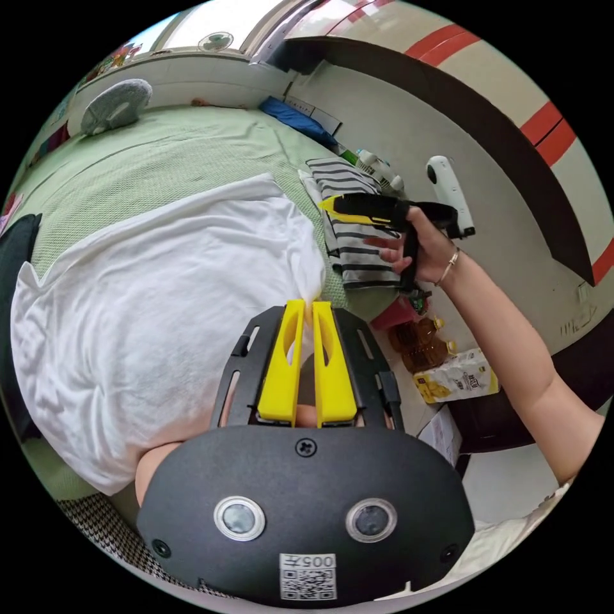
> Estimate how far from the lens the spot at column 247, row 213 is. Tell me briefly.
Estimated at 11.3 inches.
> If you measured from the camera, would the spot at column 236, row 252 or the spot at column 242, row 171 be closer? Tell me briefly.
The spot at column 236, row 252 sits closer.
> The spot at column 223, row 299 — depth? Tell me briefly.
Its depth is about 8.1 inches.
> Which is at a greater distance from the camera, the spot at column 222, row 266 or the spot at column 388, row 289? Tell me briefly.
The spot at column 388, row 289 is further away.
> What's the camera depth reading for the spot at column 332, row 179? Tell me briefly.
14.8 inches, roughly.
